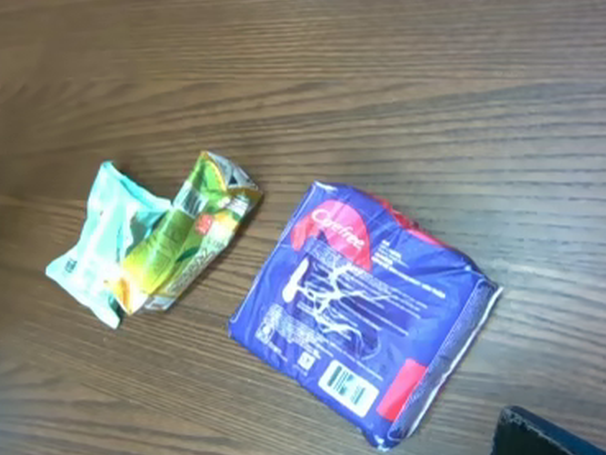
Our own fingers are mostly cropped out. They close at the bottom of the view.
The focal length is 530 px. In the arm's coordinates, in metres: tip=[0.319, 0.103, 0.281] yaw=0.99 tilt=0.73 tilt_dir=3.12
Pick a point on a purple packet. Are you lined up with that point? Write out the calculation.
Purple packet: at (360, 316)
Going straight down, the gripper lands at: (406, 362)
Gap right in the picture ≈ -0.025 m
Gap up in the picture ≈ 0.027 m
Picture right, in the arm's axes = (cos(yaw), sin(yaw)) = (cos(0.99), sin(0.99)) = (0.549, 0.836)
Picture up, in the arm's axes = (-sin(yaw), cos(yaw)) = (-0.836, 0.549)
Move = gap right × picture right + gap up × picture up = -0.025 × (0.549, 0.836) + 0.027 × (-0.836, 0.549) = (-0.036, -0.006) m
New position = tip + move = (0.319, 0.103) + (-0.036, -0.006) = (0.283, 0.097) m
Distance to move = √((-0.036)² + (-0.006)²) = 0.036 m
Lined up (within 0.02 m)? 0.036 ≥ 0.02, so no
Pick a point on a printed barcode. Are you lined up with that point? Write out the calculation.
Printed barcode: at (342, 383)
Going straight down, the gripper lands at: (406, 362)
Gap right in the picture ≈ -0.037 m
Gap up in the picture ≈ -0.012 m
Picture right, in the arm's axes = (cos(yaw), sin(yaw)) = (cos(0.99), sin(0.99)) = (0.549, 0.836)
Picture up, in the arm's axes = (-sin(yaw), cos(yaw)) = (-0.836, 0.549)
Move = gap right × picture right + gap up × picture up = -0.037 × (0.549, 0.836) + (-0.012) × (-0.836, 0.549) = (-0.010, -0.038) m
New position = tip + move = (0.319, 0.103) + (-0.010, -0.038) = (0.309, 0.065) m
Distance to move = √((-0.010)² + (-0.038)²) = 0.039 m
Lined up (within 0.02 m)? 0.039 ≥ 0.02, so no
